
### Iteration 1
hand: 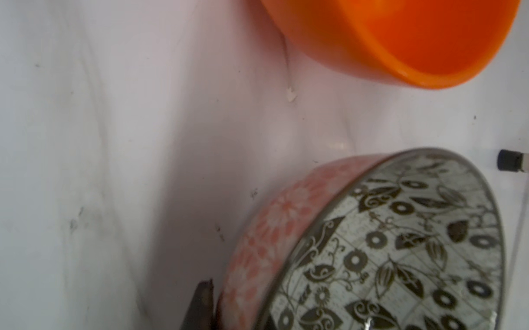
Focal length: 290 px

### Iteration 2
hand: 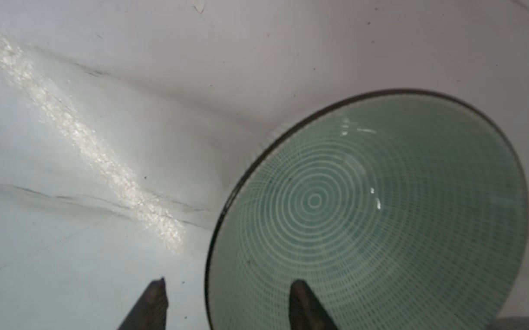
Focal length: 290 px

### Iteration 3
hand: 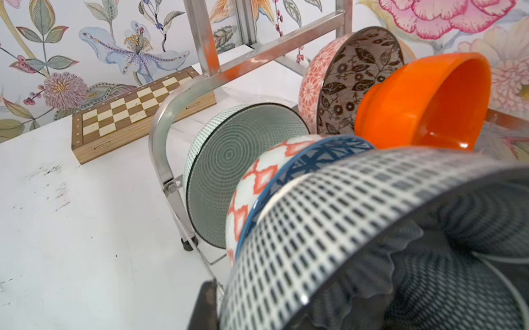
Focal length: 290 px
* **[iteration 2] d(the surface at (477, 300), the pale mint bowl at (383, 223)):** 0.04 meters
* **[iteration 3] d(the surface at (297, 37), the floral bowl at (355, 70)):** 0.08 meters
